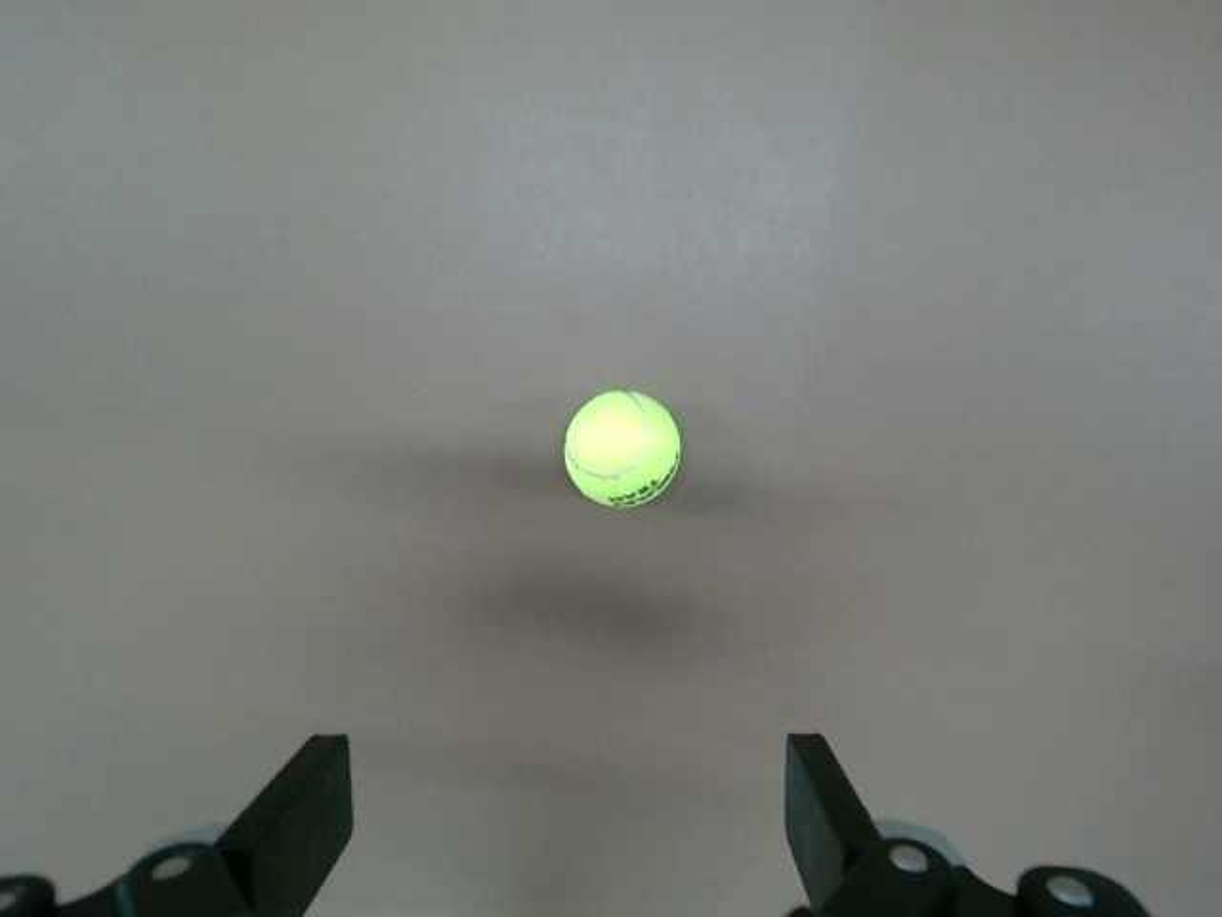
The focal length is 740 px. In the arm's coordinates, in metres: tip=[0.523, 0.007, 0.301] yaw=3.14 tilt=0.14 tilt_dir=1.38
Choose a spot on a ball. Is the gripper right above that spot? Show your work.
Ball: at (621, 451)
Spot straight below the gripper: (609, 479)
Gap right in the image ~ 0.007 m
Gap up in the image ~ 0.016 m
Image right, in the arm's axes = (cos(yaw), sin(yaw)) = (cos(3.14), sin(3.14)) = (-1.000, 0.002)
Image up, in the arm's axes = (-sin(yaw), cos(yaw)) = (-0.002, -1.000)
Move = gap right * image right + gap up * image up = 0.007 * (-1.000, 0.002) + 0.016 * (-0.002, -1.000) = (-0.007, -0.016) m
Goal = tip + move = (0.523, 0.007) + (-0.007, -0.016) = (0.516, -0.009) m
Length of the move = sqrt((-0.007)**2 + (-0.016)**2) = 0.017 m
Lined up (within 0.02 m)? 0.017 < 0.02, so yes
